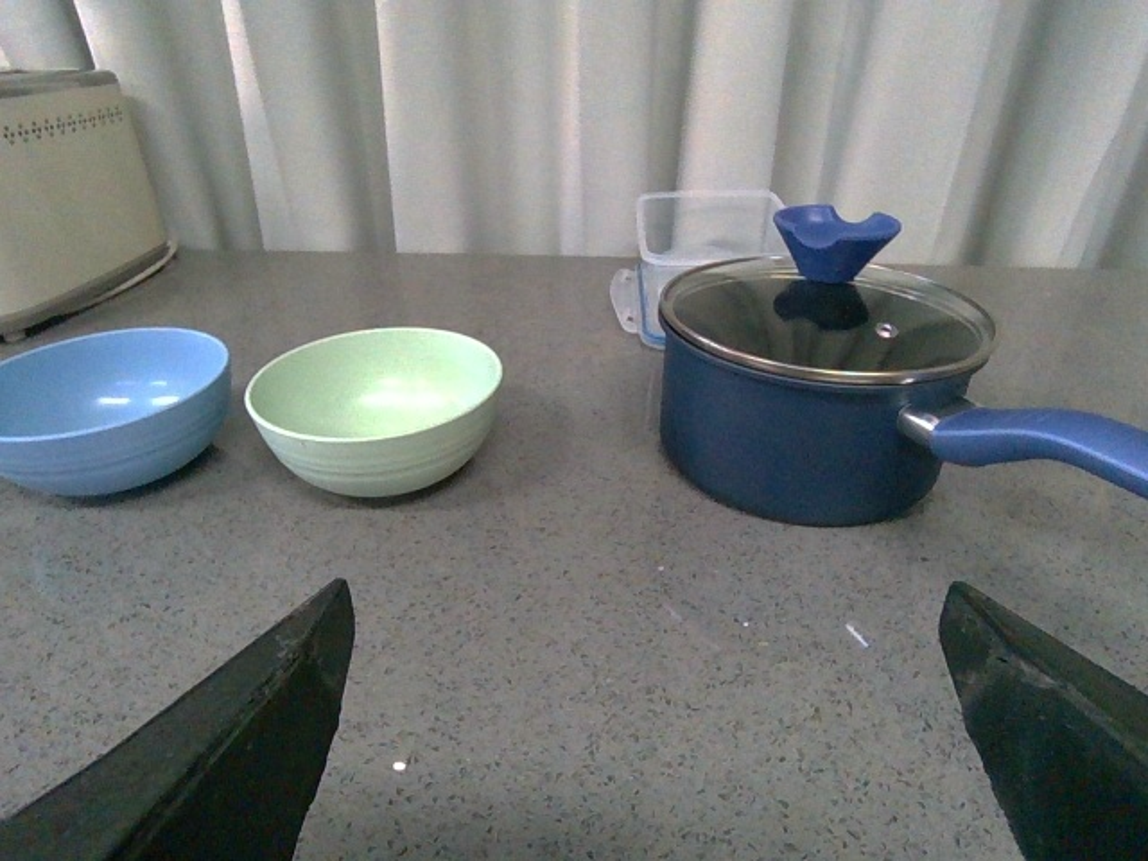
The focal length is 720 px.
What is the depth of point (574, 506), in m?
0.38
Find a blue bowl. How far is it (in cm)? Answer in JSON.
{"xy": [110, 440], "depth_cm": 34.3}
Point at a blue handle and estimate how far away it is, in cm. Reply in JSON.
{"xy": [974, 438], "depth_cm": 29.2}
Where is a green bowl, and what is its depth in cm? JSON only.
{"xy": [372, 411], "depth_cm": 43.8}
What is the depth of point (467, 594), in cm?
32.2
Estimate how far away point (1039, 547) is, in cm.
35.1
